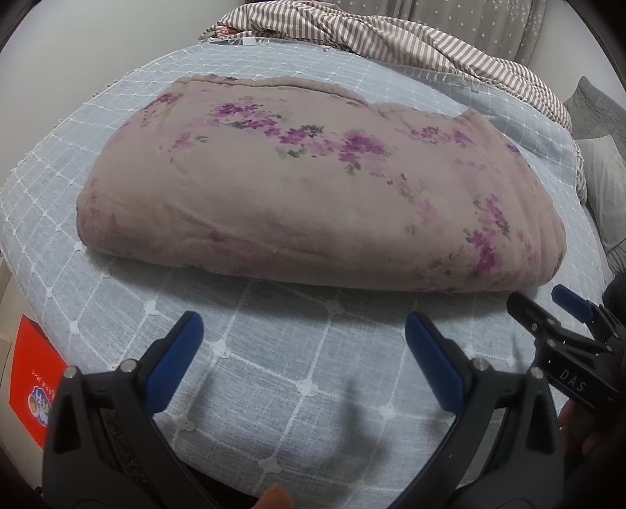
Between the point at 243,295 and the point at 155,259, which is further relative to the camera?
the point at 243,295

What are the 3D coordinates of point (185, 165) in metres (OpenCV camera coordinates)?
(-0.085, -0.059, 0.152)

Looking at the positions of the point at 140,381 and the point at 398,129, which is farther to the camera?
the point at 398,129

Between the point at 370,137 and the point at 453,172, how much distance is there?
84mm

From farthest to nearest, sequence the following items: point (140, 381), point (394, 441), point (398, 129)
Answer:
point (398, 129)
point (394, 441)
point (140, 381)

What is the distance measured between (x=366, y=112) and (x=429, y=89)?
1.831ft

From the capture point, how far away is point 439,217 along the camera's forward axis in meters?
0.149

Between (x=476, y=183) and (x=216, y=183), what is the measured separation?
21.8 centimetres

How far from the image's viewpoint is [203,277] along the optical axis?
0.204 meters

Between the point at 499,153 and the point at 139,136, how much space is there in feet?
1.398

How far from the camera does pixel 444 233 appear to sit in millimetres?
147

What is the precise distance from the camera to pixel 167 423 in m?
0.133

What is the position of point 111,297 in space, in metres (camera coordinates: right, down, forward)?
(-0.190, 0.049, 0.180)

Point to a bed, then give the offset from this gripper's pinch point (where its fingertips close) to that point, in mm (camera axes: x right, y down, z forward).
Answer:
(273, 371), offset (-23, 61, 39)

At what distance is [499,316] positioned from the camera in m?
0.197

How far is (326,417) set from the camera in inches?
5.99

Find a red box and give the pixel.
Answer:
[33, 376]

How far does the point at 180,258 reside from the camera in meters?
0.154

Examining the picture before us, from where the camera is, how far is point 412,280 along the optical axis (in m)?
0.155
